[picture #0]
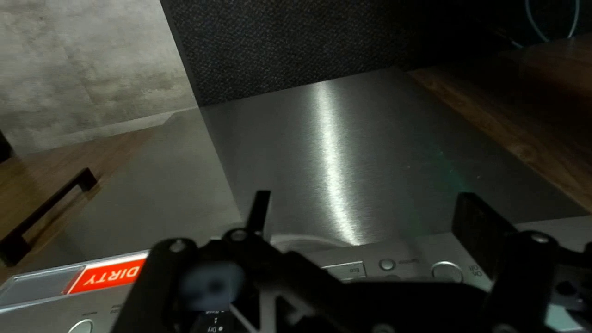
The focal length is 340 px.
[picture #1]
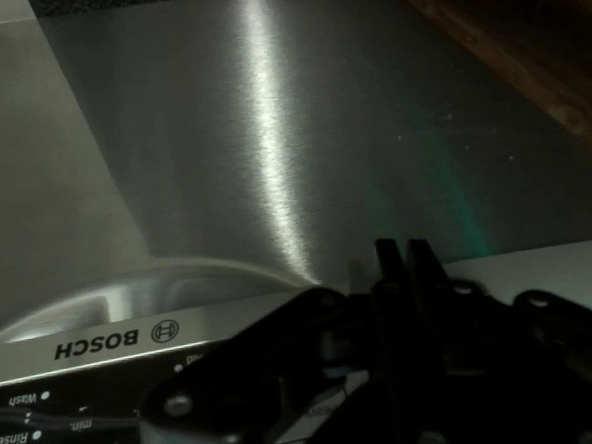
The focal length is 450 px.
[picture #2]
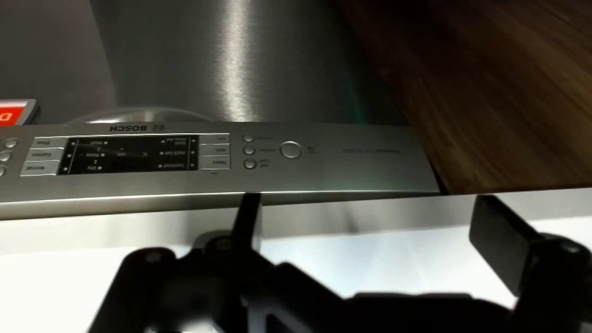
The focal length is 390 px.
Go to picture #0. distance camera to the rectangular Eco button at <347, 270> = 276 millimeters
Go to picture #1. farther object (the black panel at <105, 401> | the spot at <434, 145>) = the spot at <434, 145>
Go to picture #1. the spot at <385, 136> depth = 331 millimeters
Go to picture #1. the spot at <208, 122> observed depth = 381 millimeters
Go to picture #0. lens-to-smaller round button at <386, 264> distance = 273 millimeters
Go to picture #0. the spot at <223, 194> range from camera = 453 millimeters
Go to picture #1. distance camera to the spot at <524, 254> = 216 millimeters
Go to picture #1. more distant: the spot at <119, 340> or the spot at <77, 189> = the spot at <77, 189>
